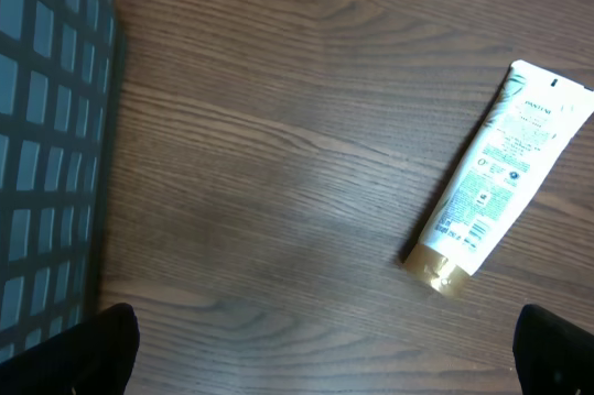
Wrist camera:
How big is the gap between the gripper tips and the gold cap? Use inches.

7.8 in.

In the wrist cam view, is the white tube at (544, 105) up or down from where the gripper points, and by how much? Use inches.

0.5 in up.

What forward distance along the gripper's pointing direction separates the fingertips from the white tube? Use inches.

8.8 in.

